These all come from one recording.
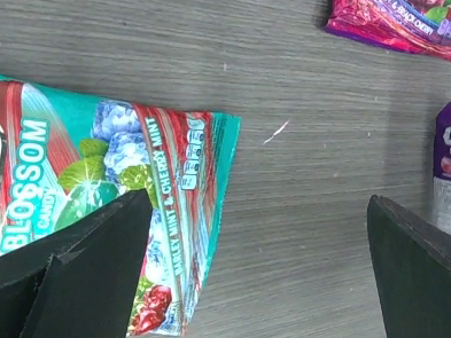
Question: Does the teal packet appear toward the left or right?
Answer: Left

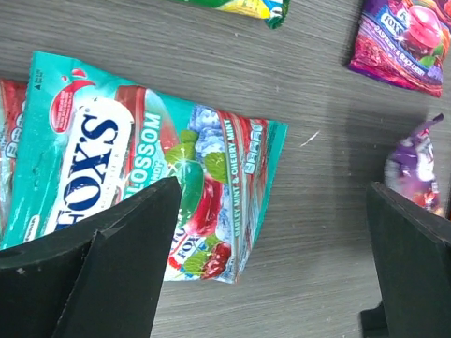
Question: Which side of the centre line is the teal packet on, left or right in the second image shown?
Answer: Left

